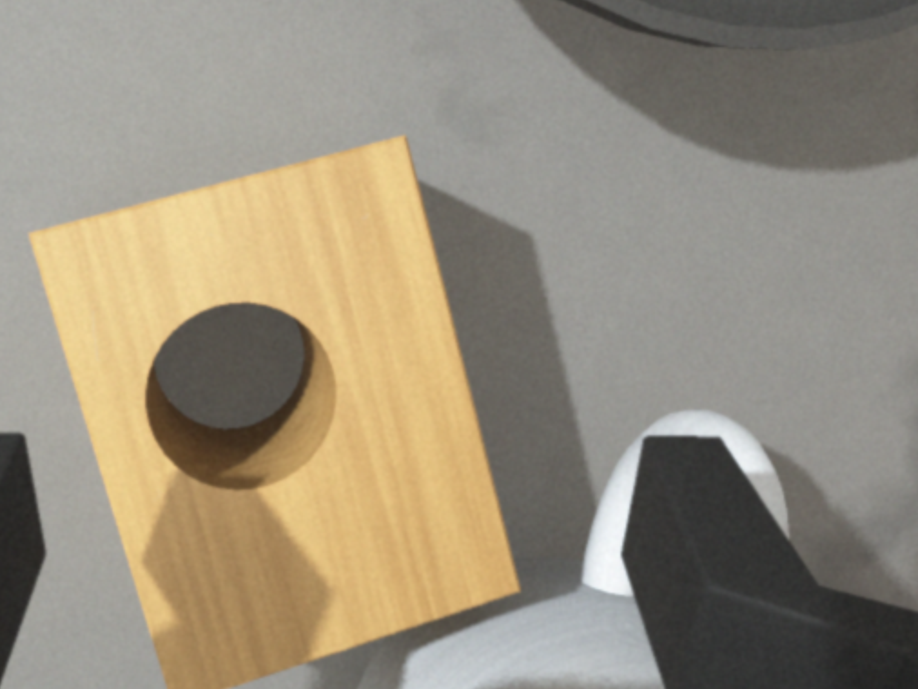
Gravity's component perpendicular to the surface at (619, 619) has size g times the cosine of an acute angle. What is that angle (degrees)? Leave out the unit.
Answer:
89
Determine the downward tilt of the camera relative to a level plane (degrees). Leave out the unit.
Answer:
73
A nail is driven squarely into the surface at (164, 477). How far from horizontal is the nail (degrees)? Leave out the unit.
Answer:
90
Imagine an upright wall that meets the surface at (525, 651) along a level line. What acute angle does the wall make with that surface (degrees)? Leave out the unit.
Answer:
1
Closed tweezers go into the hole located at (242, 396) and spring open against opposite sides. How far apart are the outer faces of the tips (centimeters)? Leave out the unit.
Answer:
2.6
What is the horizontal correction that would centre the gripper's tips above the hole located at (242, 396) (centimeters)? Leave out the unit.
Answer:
1.0
